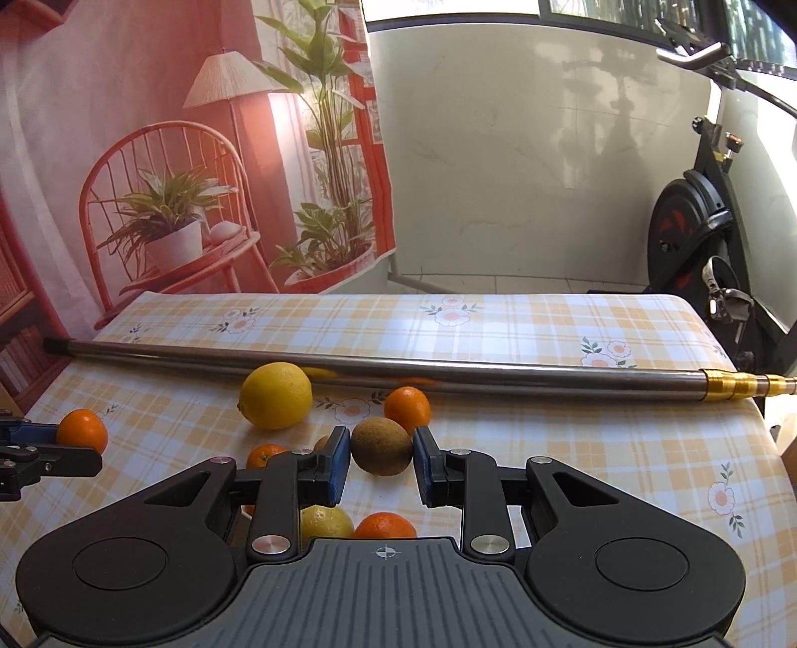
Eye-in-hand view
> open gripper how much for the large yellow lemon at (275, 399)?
Around 6.2 centimeters
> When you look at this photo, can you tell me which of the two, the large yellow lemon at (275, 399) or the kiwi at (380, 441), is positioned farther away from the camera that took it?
The large yellow lemon
